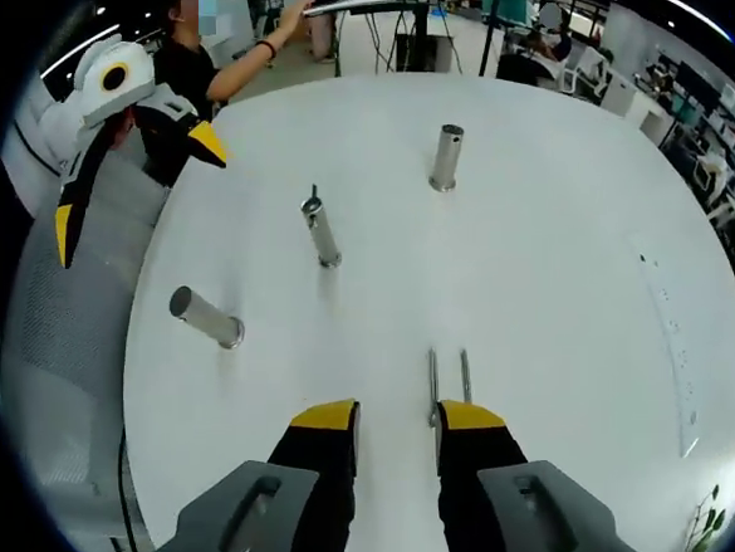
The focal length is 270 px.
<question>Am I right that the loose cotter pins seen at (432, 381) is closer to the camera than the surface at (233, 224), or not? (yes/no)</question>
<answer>yes</answer>
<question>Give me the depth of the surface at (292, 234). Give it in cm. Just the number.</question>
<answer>22.4</answer>
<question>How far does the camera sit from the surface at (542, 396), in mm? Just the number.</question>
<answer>142</answer>
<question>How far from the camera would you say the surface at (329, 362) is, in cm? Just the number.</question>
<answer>16.9</answer>
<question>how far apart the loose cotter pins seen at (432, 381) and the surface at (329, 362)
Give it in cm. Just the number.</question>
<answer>6.8</answer>
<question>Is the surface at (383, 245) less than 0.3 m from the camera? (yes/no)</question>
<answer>yes</answer>
